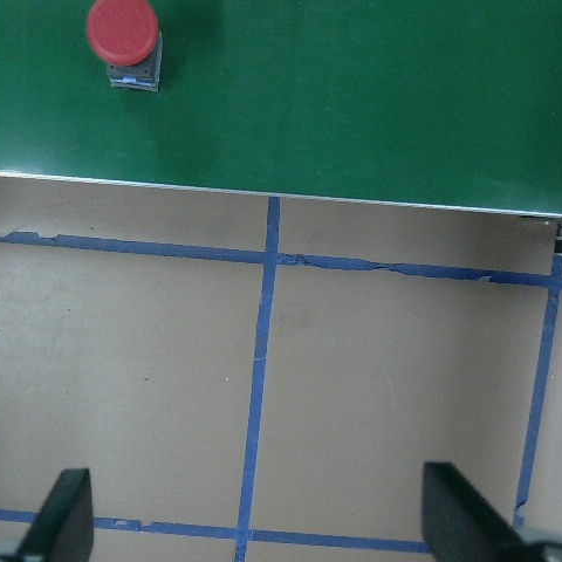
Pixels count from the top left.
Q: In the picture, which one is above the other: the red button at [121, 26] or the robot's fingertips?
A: The red button at [121, 26] appears above the robot's fingertips in the picture.
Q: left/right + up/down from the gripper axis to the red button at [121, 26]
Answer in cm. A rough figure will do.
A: Move 6 cm left and 18 cm up.
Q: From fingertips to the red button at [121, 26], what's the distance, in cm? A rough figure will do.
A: About 25 cm from the red button at [121, 26].
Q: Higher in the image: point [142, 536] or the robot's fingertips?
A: The robot's fingertips are higher in the image.
